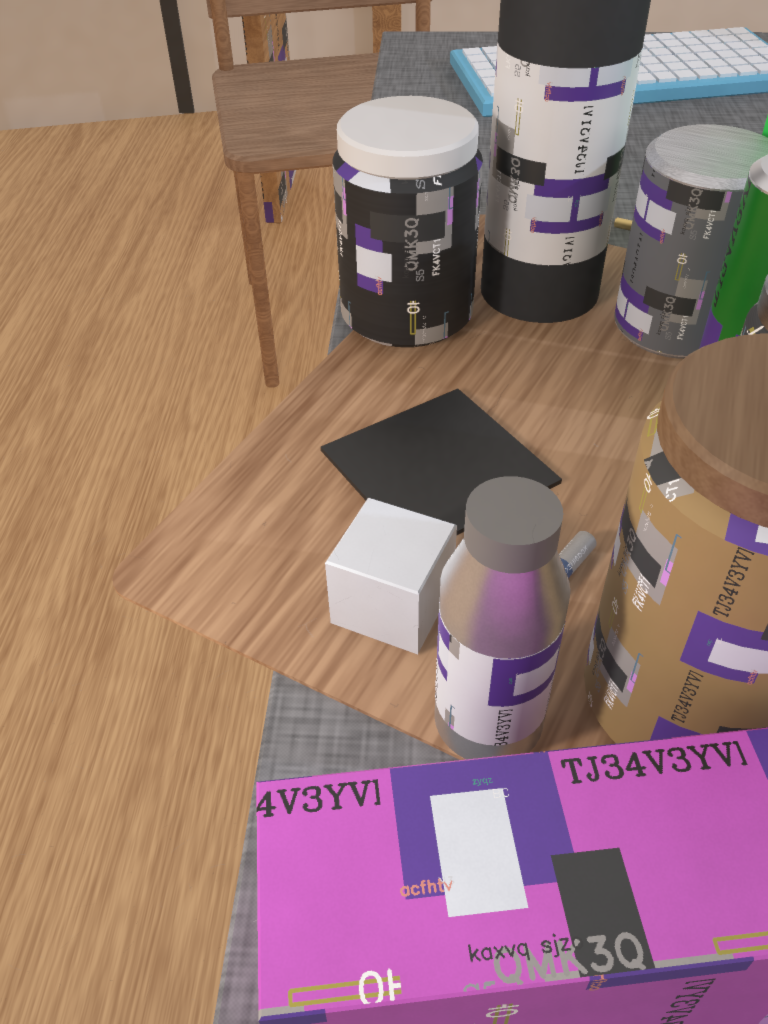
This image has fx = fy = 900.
In this picture, how far from the camera is the block @ (x=389, y=574)? Report lengths in centimetres. Tell me briefly.
Roughly 36.3 centimeters from the viewpoint.

Checking: how far is the surface at (x=247, y=893) from my camera right now? Report lengths in centimetres. Tell me briefly.
Roughly 31.8 centimeters.

What is the distance between the camera and the surface at (x=591, y=799)? Report lengths in centimetres. Tell me briefly.
26.6 centimeters.

From this vantage point, how far off is the tile @ (x=434, y=457)? Report lengths in centimetres. Tell me briefly.
46.9 centimeters.

Depth reading at the jar @ (x=407, y=218)? Report lengths in centimetres. Tell me briefly.
Somewhere near 47.7 centimeters.

Of the can @ (x=682, y=234) and the surface at (x=512, y=921), which lies nearer to the camera? Tell me briefly.
The surface at (x=512, y=921).

